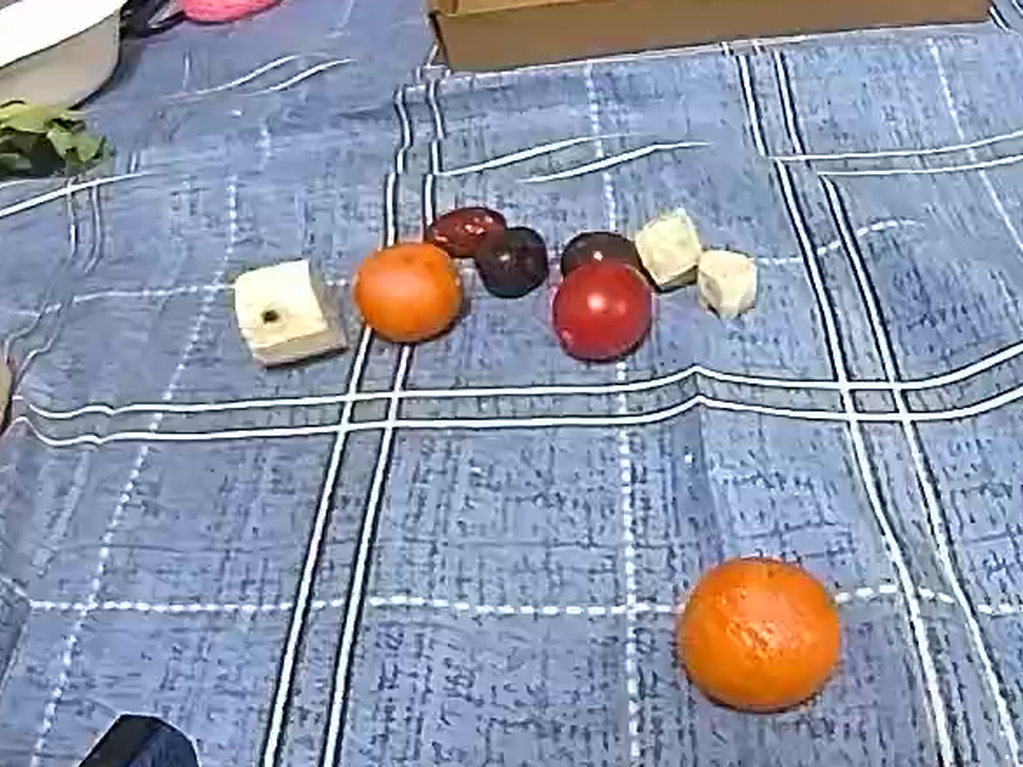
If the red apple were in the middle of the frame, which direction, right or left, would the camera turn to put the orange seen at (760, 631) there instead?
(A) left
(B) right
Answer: (B)
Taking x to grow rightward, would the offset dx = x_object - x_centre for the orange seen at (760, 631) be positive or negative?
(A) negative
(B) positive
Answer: (B)
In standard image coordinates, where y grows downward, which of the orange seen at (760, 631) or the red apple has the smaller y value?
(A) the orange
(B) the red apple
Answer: (B)
